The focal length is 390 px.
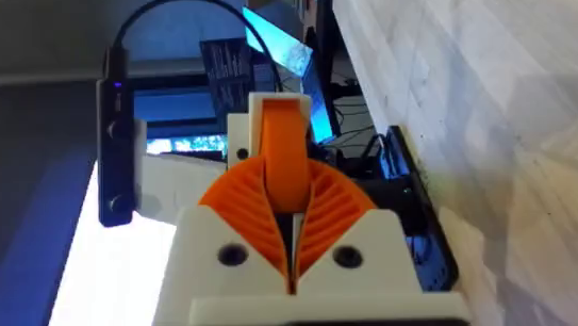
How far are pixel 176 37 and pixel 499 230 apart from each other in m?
3.188

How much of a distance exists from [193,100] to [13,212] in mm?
1539

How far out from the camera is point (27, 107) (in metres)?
3.068

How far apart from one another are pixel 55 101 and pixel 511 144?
3548 mm

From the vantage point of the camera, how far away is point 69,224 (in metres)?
2.518

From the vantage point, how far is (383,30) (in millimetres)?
503

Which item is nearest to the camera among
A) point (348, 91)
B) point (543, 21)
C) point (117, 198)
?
point (543, 21)

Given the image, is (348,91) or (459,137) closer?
(459,137)

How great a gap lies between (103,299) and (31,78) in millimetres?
2085

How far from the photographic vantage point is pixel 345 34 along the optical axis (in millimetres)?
716

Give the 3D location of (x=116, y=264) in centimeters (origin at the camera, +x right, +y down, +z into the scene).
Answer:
(-106.9, 63.0, 241.2)

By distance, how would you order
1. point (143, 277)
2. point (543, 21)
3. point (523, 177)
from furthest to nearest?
point (143, 277), point (523, 177), point (543, 21)

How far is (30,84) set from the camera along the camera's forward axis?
3.205 metres

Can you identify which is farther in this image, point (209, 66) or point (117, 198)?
point (209, 66)

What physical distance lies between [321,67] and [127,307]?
1.929m

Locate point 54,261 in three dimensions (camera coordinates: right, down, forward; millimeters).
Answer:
(-1433, 603, 2368)

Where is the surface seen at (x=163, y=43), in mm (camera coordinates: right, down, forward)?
(-1035, -989, 3144)

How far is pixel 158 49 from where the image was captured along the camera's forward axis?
3.195m

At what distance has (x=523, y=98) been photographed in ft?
0.818

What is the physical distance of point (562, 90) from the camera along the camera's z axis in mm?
217

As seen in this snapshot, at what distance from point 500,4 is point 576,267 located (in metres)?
0.170

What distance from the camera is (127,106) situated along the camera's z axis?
31.1cm

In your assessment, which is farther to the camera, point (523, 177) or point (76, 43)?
point (76, 43)
